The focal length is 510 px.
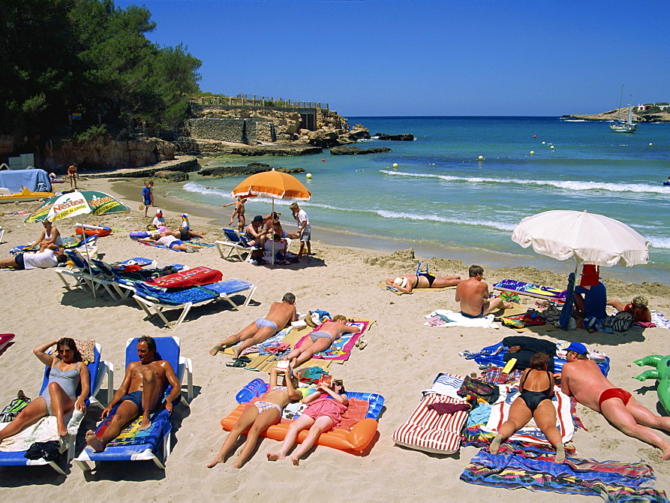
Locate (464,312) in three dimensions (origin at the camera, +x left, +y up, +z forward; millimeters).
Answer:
(-1833, -869, 7271)

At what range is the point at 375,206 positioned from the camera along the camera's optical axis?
19.0m

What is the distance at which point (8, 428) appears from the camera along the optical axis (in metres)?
4.22

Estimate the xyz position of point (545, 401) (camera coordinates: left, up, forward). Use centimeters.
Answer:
(-188, -133, 457)

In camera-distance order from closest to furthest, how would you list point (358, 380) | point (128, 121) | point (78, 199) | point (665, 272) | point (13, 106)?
point (358, 380)
point (78, 199)
point (665, 272)
point (13, 106)
point (128, 121)

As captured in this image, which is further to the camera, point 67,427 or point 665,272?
point 665,272

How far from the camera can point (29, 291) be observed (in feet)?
27.1

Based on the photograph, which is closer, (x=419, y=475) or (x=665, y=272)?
(x=419, y=475)

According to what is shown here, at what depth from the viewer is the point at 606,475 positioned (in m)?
3.83

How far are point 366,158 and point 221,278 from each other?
3529 centimetres

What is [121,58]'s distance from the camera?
3276 centimetres

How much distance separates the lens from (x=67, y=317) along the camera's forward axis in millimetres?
7188

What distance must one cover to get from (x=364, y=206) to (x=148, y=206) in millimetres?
7804

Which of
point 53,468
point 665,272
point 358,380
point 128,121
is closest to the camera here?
point 53,468

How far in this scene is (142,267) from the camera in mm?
8498

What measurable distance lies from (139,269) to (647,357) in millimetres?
7089

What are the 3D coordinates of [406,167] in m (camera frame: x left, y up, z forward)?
(-4.79, 5.62, 34.33)

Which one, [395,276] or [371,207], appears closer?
[395,276]

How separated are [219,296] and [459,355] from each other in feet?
11.4

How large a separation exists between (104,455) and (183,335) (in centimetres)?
282

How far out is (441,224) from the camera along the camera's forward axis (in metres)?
15.6

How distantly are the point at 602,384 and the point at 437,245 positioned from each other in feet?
27.1

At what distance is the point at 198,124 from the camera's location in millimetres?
46219
